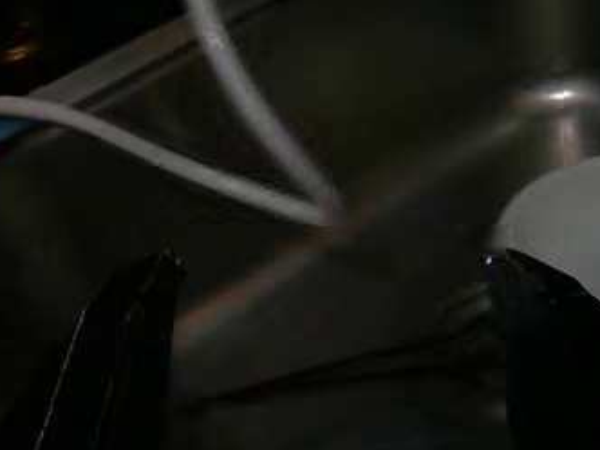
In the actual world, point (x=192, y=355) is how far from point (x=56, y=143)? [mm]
166 mm
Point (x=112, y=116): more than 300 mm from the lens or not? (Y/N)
Y
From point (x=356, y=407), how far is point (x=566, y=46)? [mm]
313 mm
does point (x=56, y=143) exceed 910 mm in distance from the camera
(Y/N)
N
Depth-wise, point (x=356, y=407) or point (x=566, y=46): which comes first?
point (x=356, y=407)
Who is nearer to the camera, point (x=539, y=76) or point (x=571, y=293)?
point (x=571, y=293)
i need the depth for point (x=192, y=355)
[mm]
485 mm
